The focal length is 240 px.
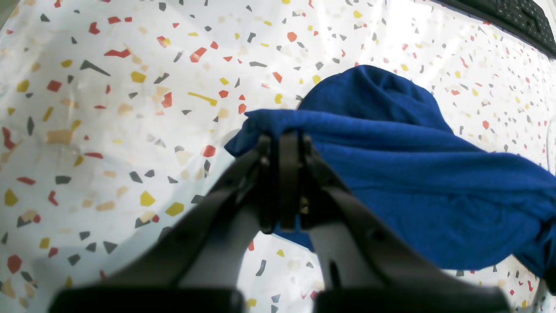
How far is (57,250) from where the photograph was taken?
176 millimetres

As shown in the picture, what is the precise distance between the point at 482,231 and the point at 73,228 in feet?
1.293

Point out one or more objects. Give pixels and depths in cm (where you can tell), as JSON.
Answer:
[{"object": "table", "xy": [108, 108], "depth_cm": 20.7}, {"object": "t-shirt", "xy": [413, 174]}, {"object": "keyboard", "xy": [512, 17], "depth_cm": 39.3}]

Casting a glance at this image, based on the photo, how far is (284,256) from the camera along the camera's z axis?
221mm

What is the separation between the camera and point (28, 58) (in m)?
0.198

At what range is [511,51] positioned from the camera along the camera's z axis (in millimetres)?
393

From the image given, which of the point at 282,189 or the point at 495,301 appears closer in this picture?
the point at 495,301

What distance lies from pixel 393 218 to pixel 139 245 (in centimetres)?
23.6

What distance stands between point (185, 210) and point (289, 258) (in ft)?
0.345

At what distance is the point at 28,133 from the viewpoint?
0.614 feet

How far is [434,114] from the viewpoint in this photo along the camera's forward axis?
0.911ft

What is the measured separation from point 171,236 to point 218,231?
12 millimetres

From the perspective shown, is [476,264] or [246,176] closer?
[246,176]

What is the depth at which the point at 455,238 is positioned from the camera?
25.6 centimetres

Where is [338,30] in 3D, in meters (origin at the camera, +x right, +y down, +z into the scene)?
(0.071, -0.162, 0.297)

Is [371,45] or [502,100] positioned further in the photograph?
[502,100]

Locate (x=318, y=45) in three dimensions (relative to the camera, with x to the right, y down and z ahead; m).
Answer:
(0.044, -0.137, 0.284)

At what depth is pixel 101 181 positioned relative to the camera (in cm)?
19.4
